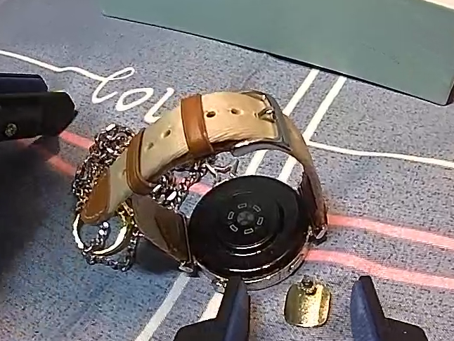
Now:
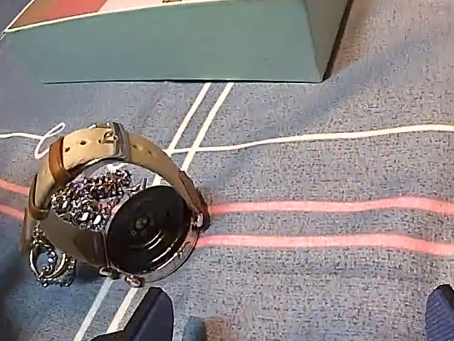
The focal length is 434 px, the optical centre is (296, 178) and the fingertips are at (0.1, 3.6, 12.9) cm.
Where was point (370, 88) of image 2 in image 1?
out of view
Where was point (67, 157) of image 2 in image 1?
[211, 124]
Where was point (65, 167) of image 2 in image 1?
[210, 138]
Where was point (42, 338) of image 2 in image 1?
[86, 333]
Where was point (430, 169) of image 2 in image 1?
out of view
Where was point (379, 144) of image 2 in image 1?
out of view
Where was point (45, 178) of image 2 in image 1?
[169, 144]
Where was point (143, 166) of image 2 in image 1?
[301, 156]
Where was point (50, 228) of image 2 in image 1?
[141, 203]
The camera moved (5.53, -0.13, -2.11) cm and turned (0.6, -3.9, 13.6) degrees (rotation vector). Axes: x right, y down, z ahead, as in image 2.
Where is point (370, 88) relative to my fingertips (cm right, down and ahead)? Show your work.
In image 1: out of view, so can't triangulate
Estimated depth ≈ 17.5 cm
Right of the camera = (x - centre x) × depth / focal length = (370 - 296) × 17.5 / 434 = 3.0 cm
Down from the camera = (y - centre y) × depth / focal length = (88 - 178) × 17.5 / 434 = -3.6 cm
From the fingertips = (right, down, depth) - fingertips = (3.0, -3.6, 17.5) - (0.1, 3.6, 12.9) = (2.9, -7.2, 4.6) cm
Would the fingertips close on that exact spot? no
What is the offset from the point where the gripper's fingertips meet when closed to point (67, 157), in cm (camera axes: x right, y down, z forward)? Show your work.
In image 1: (211, 124)
Lens distortion: too large to triangulate
Estimated depth ≈ 12.0 cm
Right of the camera ≈ -7.0 cm
Down from the camera ≈ -0.6 cm
From the fingertips = (right, down, depth) - fingertips = (-7.0, -0.6, 12.0) - (0.1, 3.6, 12.9) = (-7.1, -4.2, -0.9) cm
Would the fingertips close on that exact spot? no
